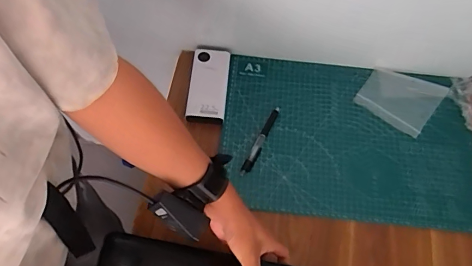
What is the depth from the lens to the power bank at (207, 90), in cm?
71.9
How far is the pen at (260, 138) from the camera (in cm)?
68.2
